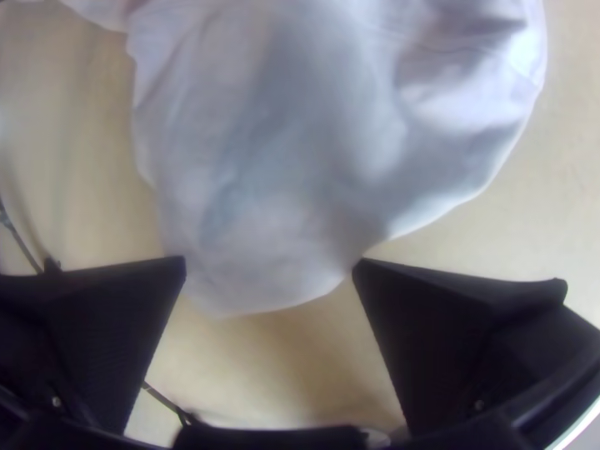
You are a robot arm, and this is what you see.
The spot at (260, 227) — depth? 121 mm
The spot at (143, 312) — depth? 77 mm
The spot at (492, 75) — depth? 82 mm
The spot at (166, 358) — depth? 192 mm
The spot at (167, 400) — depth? 210 mm
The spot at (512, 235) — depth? 114 mm
